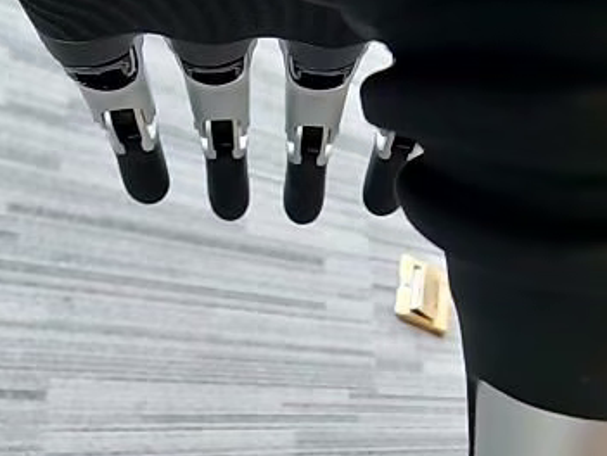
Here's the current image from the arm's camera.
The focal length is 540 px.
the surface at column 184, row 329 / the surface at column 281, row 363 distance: 15 centimetres.
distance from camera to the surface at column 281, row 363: 72 centimetres.
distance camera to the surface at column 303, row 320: 76 centimetres.
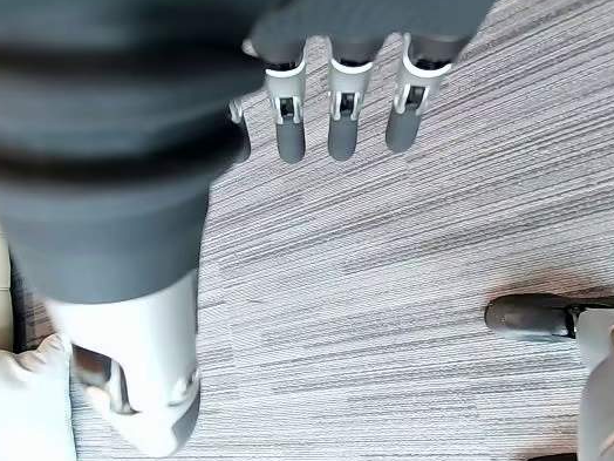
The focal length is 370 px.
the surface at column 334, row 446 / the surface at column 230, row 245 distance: 44 centimetres.
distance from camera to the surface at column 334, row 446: 69 centimetres.
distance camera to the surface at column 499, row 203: 59 centimetres.
